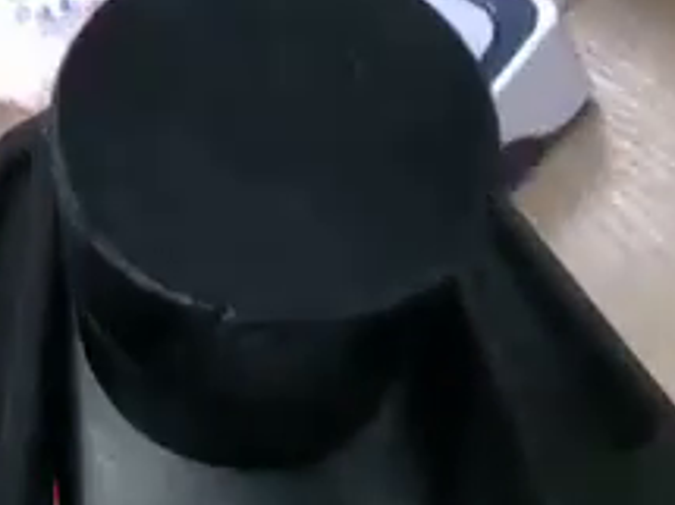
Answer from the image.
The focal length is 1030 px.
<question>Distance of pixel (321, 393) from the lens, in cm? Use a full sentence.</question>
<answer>Pixel (321, 393) is at a depth of 8.1 cm.</answer>
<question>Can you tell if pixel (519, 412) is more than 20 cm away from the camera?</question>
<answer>No.</answer>
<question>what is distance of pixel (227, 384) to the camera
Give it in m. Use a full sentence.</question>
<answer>Pixel (227, 384) appears at a camera distance of 0.078 m.</answer>
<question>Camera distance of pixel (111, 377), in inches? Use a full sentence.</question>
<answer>From where the picture was taken, pixel (111, 377) is about 3.5 in away.</answer>
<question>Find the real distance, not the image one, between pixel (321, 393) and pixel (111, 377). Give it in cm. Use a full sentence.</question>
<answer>The vector from pixel (321, 393) to pixel (111, 377) has a length of 1.9 cm.</answer>
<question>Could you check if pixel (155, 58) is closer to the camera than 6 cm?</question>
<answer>No.</answer>
